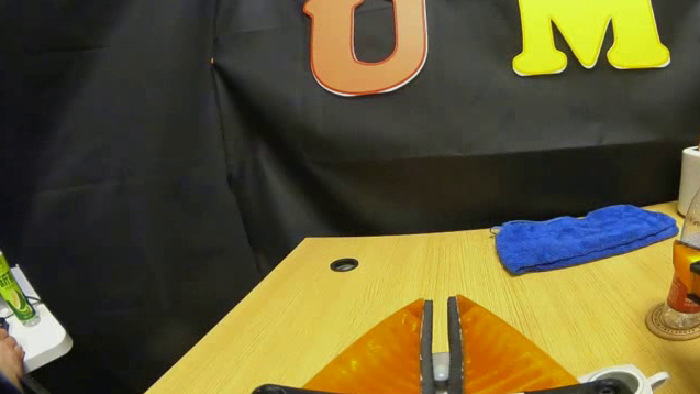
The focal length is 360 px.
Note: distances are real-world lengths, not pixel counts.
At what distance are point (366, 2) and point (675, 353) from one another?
85.4 cm

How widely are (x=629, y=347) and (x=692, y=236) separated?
0.154 metres

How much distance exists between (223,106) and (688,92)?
1.040 metres

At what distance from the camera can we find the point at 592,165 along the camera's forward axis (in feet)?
1.789

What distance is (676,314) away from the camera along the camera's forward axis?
0.236m

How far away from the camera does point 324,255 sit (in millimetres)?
675

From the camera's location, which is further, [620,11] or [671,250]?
[620,11]

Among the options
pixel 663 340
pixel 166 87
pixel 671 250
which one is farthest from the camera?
pixel 166 87

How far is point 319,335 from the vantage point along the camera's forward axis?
42.4 centimetres

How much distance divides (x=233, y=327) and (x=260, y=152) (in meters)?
0.489

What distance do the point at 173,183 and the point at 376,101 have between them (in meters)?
0.492

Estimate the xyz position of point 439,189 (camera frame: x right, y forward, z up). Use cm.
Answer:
(17.5, 67.6, 1.5)

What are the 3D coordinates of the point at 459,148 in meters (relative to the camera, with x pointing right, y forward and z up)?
(0.207, 0.634, 0.104)

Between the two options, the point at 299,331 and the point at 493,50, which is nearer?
the point at 299,331

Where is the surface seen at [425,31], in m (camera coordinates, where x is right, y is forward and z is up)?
(0.137, 0.612, 0.371)

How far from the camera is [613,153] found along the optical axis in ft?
1.709

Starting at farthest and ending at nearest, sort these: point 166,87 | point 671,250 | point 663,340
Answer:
1. point 166,87
2. point 671,250
3. point 663,340

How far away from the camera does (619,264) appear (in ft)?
1.361

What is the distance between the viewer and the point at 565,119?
1.787ft

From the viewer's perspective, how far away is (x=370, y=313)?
460 mm

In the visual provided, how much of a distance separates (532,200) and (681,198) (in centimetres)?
31.9

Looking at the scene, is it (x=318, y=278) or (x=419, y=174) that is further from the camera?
(x=419, y=174)

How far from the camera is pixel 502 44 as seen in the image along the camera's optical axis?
1.834 feet
